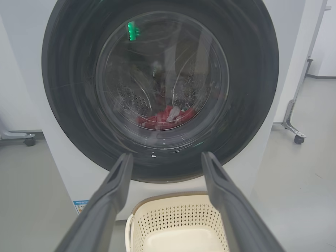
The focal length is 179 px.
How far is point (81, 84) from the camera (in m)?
0.357
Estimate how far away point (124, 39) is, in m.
0.351
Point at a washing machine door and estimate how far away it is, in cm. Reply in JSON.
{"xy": [70, 108], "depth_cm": 34.9}
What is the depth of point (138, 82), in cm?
43.7
